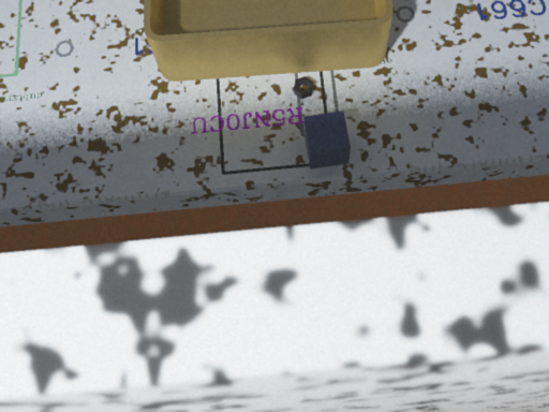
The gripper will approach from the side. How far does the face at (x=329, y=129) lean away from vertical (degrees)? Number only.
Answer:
90
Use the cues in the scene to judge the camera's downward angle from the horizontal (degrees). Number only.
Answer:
69
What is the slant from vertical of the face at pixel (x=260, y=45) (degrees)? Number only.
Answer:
0
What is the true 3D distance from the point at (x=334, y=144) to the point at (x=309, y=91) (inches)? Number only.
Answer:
2.2
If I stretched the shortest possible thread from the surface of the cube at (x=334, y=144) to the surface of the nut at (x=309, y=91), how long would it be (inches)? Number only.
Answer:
1.1
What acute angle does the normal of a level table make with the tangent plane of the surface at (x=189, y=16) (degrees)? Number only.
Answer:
90
